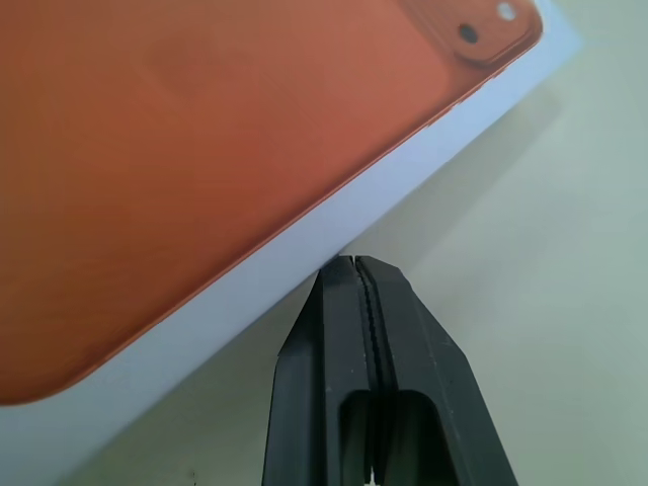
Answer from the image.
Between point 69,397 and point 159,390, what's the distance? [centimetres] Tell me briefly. Estimated: 1.5 cm.
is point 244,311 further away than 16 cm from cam No
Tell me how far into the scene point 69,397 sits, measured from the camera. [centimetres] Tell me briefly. 6.8 cm or so.
